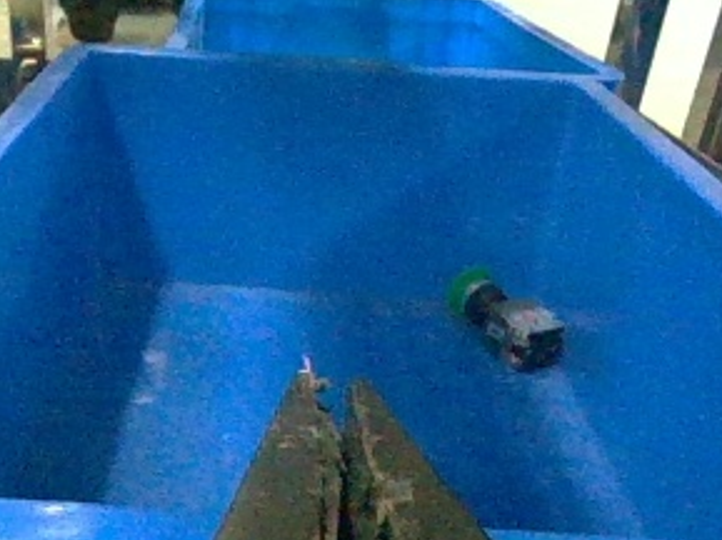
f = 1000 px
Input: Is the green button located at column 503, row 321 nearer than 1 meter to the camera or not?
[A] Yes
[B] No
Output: [A] Yes
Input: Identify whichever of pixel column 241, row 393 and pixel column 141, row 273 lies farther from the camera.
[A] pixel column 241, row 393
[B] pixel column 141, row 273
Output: [B] pixel column 141, row 273
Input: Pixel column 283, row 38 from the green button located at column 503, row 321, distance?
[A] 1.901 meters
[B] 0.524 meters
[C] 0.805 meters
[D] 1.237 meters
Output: [B] 0.524 meters
